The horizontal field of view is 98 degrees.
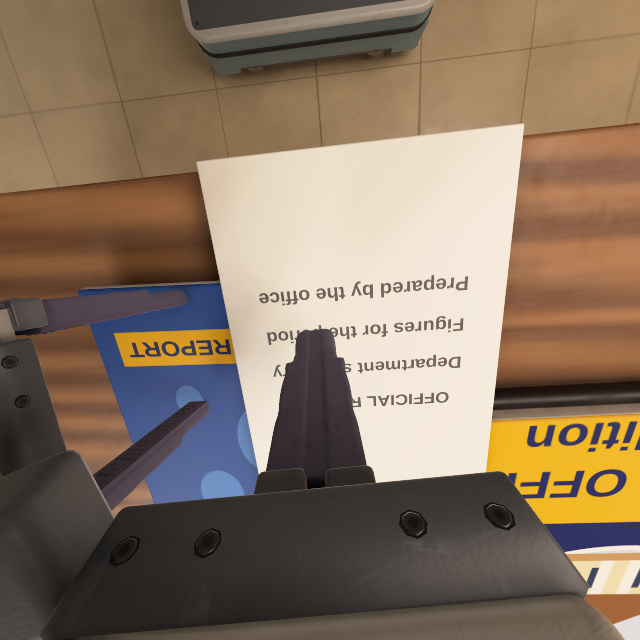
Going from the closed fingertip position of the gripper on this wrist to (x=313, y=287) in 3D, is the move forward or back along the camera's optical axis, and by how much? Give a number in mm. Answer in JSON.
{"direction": "forward", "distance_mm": 47}

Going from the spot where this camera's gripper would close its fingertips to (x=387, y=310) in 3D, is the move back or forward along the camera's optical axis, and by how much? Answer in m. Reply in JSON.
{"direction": "forward", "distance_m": 0.050}

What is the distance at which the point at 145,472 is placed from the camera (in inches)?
6.39

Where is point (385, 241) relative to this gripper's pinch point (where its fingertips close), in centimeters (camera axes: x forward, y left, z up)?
(3.5, -5.1, 7.1)

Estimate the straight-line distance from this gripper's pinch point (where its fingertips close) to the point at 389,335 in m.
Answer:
0.08

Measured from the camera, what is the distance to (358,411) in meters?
0.25

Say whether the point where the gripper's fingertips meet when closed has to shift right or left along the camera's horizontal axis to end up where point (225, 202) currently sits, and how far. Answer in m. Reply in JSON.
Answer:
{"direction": "left", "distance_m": 0.066}

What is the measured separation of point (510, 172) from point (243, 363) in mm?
243

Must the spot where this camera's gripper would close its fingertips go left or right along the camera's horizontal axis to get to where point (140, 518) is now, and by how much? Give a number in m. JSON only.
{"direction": "left", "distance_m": 0.034}

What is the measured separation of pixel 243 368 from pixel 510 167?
0.25 meters

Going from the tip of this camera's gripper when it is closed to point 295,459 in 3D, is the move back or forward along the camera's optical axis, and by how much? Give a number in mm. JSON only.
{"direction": "back", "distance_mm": 91}

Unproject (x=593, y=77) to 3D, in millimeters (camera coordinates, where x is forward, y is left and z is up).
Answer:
(781, -777, 689)

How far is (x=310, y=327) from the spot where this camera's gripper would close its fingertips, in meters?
0.06

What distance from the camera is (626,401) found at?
0.26 meters

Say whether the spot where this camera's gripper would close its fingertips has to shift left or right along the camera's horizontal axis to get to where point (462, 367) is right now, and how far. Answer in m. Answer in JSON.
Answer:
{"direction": "right", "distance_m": 0.122}

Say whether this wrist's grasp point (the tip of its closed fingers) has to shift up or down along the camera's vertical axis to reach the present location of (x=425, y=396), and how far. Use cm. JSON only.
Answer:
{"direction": "down", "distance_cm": 5.3}

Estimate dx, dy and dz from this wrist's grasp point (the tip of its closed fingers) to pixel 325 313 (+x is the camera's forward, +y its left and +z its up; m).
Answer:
(0.053, -0.007, 0.019)

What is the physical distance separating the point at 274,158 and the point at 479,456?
1.003ft

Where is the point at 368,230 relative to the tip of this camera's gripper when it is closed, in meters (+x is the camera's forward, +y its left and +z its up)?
(0.033, -0.038, 0.079)

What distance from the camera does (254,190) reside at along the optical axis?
0.20 m
